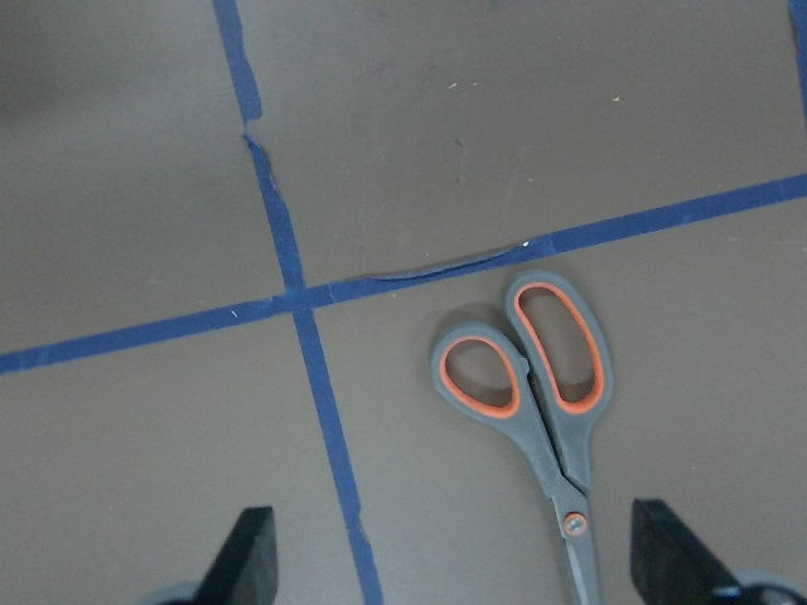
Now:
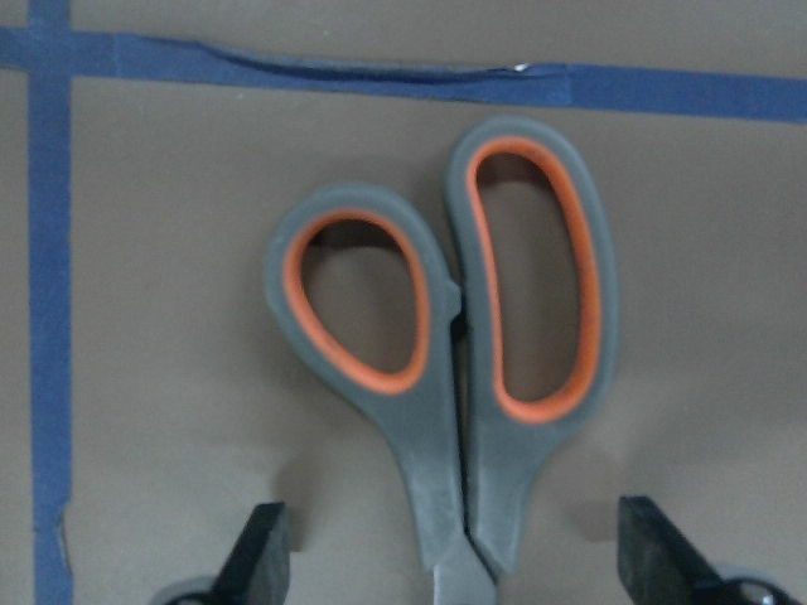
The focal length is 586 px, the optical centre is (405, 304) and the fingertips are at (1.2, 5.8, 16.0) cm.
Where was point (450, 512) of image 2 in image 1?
[552, 466]
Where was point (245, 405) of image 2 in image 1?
[433, 440]
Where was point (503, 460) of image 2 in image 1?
[571, 435]
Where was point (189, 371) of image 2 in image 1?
[402, 430]
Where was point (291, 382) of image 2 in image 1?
[453, 424]
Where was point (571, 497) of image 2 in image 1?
[612, 443]
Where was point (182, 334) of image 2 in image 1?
[394, 414]
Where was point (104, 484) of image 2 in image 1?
[375, 497]
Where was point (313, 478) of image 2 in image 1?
[477, 467]
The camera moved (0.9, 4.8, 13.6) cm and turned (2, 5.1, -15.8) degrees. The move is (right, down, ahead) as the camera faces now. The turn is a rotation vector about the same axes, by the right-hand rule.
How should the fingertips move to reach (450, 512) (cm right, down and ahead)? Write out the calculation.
Match in image 1: (552, 466)
Lens distortion: small
Without the rotation = (552, 466) rotated by (-2, -5.1, 15.8) degrees = (448, 512)
Parallax in x = 448 - 450 = -2 px, too small to triangulate
Depth: about 14.2 cm
Right of the camera = (x - centre x) * depth / focal length = (450 - 405) * 14.2 / 586 = 1.1 cm
Down from the camera = (y - centre y) * depth / focal length = (512 - 304) * 14.2 / 586 = 5.0 cm
Offset = (right, down, depth) - fingertips = (1.1, 5.0, 14.2) - (1.2, 5.8, 16.0) = (-0.1, -0.8, -1.8) cm
Between the fingers? yes
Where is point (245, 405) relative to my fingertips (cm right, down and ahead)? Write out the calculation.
Match in image 1: (433, 440)
Lens distortion: small
Without the rotation = (433, 440) rotated by (-2, -5.1, 15.8) degrees = (340, 457)
Parallax in x = 340 - 245 = 95 px
Pixels from centre = 340 - 405 = -65 px
Depth = (focal length * move right - pixels from centre * move ahead) / parallax = (586 * 0.9 - (-65) * 13.6) / 95 = (527.4 - (-884)) / 95 = 1411.4 / 95 = 14.9 cm
Right of the camera = (x - centre x) * depth / focal length = (245 - 405) * 14.9 / 586 = -4.1 cm
Down from the camera = (y - centre y) * depth / focal length = (405 - 304) * 14.9 / 586 = 2.6 cm
Offset = (right, down, depth) - fingertips = (-4.1, 2.6, 14.9) - (1.2, 5.8, 16.0) = (-5.3, -3.2, -1.1) cm
Between the fingers? no
